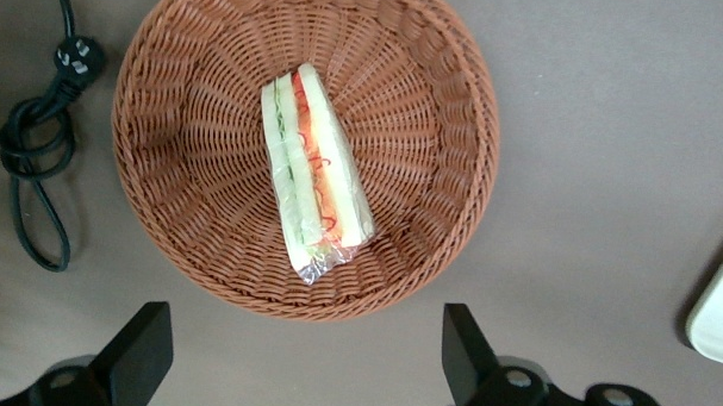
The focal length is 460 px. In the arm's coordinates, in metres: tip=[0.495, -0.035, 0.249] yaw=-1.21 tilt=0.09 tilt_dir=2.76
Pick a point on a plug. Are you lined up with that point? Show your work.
Plug: at (79, 61)
Where the gripper would land: (338, 192)
Error right in the image ≈ -0.207 m
Error up in the image ≈ 0.084 m
Image right, in the arm's axes = (cos(yaw), sin(yaw)) = (cos(-1.21), sin(-1.21)) = (0.353, -0.936)
Image up, in the arm's axes = (-sin(yaw), cos(yaw)) = (0.936, 0.353)
Move = error right * image right + error up * image up = -0.207 * (0.353, -0.936) + 0.084 * (0.936, 0.353) = (0.006, 0.223) m
Goal = tip + move = (0.495, -0.035) + (0.006, 0.223) = (0.501, 0.188) m
Distance to move = sqrt(0.006^2 + 0.223^2) = 0.223 m
Lined up (within 0.02 m)? 0.223 >= 0.02, so no
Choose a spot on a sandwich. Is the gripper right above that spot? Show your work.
Sandwich: at (312, 170)
Where the gripper would land: (338, 192)
Error right in the image ≈ -0.018 m
Error up in the image ≈ 0.011 m
Image right, in the arm's axes = (cos(yaw), sin(yaw)) = (cos(-1.21), sin(-1.21)) = (0.353, -0.936)
Image up, in the arm's axes = (-sin(yaw), cos(yaw)) = (0.936, 0.353)
Move = error right * image right + error up * image up = -0.018 * (0.353, -0.936) + 0.011 * (0.936, 0.353) = (0.004, 0.021) m
Goal = tip + move = (0.495, -0.035) + (0.004, 0.021) = (0.499, -0.014) m
Distance to move = sqrt(0.004^2 + 0.021^2) = 0.021 m
Lined up (within 0.02 m)? 0.021 >= 0.02, so no
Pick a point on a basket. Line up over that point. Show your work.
Basket: at (437, 85)
Where the gripper would land: (338, 192)
Error right in the image ≈ 0.073 m
Error up in the image ≈ 0.062 m
Image right, in the arm's axes = (cos(yaw), sin(yaw)) = (cos(-1.21), sin(-1.21)) = (0.353, -0.936)
Image up, in the arm's axes = (-sin(yaw), cos(yaw)) = (0.936, 0.353)
Move = error right * image right + error up * image up = 0.073 * (0.353, -0.936) + 0.062 * (0.936, 0.353) = (0.084, -0.046) m
Goal = tip + move = (0.495, -0.035) + (0.084, -0.046) = (0.579, -0.081) m
Distance to move = sqrt(0.084^2 + (-0.046)^2) = 0.096 m
Already lined up (within 0.02 m)? 0.096 >= 0.02, so no
